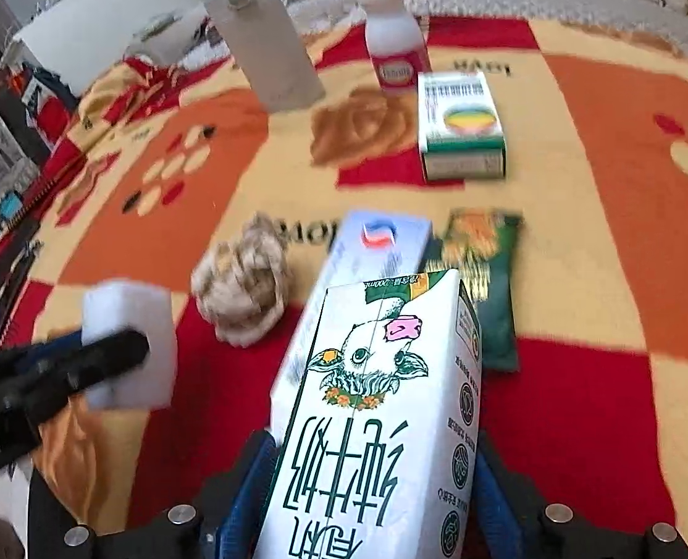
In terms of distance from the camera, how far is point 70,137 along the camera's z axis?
57.9 cm

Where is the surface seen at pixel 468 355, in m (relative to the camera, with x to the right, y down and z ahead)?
(0.034, 0.020, 0.100)

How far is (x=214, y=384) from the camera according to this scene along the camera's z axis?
19.6 cm

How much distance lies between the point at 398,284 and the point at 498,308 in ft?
0.196

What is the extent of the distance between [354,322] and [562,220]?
14.5cm

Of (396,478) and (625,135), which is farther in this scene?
(625,135)

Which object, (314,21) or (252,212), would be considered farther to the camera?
(314,21)

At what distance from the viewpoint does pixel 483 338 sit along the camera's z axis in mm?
146

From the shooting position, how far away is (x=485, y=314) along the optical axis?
0.148 meters

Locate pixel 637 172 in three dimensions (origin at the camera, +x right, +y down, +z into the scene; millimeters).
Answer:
(185, -79, 186)

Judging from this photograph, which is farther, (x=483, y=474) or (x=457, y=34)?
(x=457, y=34)

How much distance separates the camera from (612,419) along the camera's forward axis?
11.9 cm

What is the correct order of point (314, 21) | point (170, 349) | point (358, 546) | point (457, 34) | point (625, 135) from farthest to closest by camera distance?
point (314, 21), point (457, 34), point (625, 135), point (170, 349), point (358, 546)

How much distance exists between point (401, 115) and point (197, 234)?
0.613 ft

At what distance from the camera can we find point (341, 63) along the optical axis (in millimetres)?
400

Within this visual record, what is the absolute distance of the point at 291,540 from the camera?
0.072 meters

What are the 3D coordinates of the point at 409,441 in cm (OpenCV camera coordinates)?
(1.4, 3.6, 7.8)

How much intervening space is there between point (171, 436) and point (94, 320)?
0.083 meters

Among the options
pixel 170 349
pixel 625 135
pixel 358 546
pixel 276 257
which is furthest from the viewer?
pixel 625 135

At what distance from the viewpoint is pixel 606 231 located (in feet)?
0.556

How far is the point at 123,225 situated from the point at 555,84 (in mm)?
436

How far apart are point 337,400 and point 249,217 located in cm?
20.6

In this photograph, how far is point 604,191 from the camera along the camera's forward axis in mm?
185
